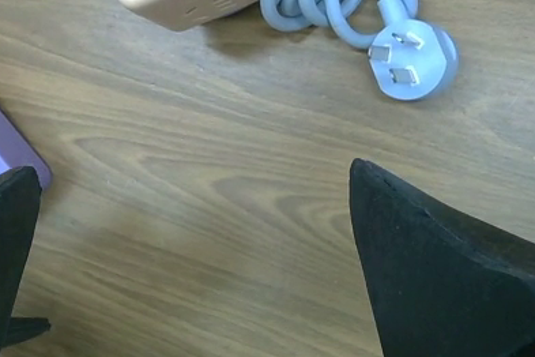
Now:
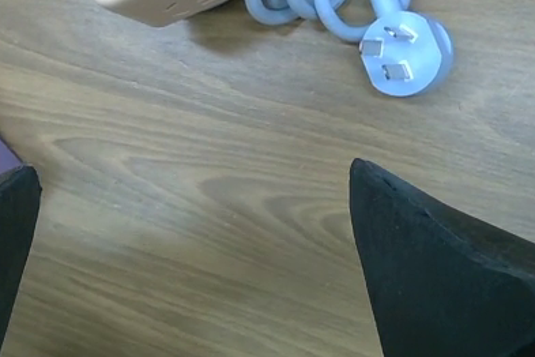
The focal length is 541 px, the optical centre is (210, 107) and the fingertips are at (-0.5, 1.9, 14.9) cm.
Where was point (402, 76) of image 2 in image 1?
[408, 81]
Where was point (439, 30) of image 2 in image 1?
[444, 38]
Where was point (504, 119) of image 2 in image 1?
[506, 124]
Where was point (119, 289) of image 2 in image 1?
[131, 283]
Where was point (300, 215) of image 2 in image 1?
[309, 215]
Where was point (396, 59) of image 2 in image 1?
[403, 64]
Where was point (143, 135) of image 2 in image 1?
[159, 135]
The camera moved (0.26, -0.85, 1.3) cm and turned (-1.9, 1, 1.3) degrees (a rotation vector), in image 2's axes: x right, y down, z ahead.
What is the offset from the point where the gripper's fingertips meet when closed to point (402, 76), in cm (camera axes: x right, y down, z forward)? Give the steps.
In image 1: (408, 81)
Lens distortion: small
Without the rotation = (408, 81) rotated by (1.9, -1, -1.3) degrees = (397, 59)
Parallax in y = 59 - 76 = -17 px
Pixels from centre = 59 - 107 = -48 px
Depth = (focal length × move down - pixels from centre × move ahead) / parallax = (541 × (-0.85) - (-48) × 1.3) / (-17) = (-459.85 - (-62.4)) / (-17) = -397.45 / (-17) = 23.4 cm
Right of the camera = (x - centre x) × depth / focal length = (402 - 210) × 23.4 / 541 = 8.3 cm
Down from the camera = (y - centre y) × depth / focal length = (76 - 107) × 23.4 / 541 = -1.3 cm
From the fingertips = (right, down, depth) - fingertips = (8.3, -1.3, 23.4) - (-0.5, 1.9, 14.9) = (8.8, -3.2, 8.5) cm
Between the fingers? no
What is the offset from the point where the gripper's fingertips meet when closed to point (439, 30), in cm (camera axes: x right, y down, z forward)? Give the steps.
In image 1: (444, 38)
Lens distortion: small
Without the rotation = (444, 38) rotated by (1.9, -1, -1.3) degrees = (432, 15)
Parallax in y = 15 - 30 = -15 px
Pixels from centre = 15 - 107 = -92 px
Depth = (focal length × move down - pixels from centre × move ahead) / parallax = (541 × (-0.85) - (-92) × 1.3) / (-15) = (-459.85 - (-119.6)) / (-15) = -340.25 / (-15) = 22.7 cm
Right of the camera = (x - centre x) × depth / focal length = (439 - 210) × 22.7 / 541 = 9.6 cm
Down from the camera = (y - centre y) × depth / focal length = (30 - 107) × 22.7 / 541 = -3.2 cm
From the fingertips = (right, down, depth) - fingertips = (9.6, -3.2, 22.7) - (-0.5, 1.9, 14.9) = (10.1, -5.1, 7.8) cm
Between the fingers? no
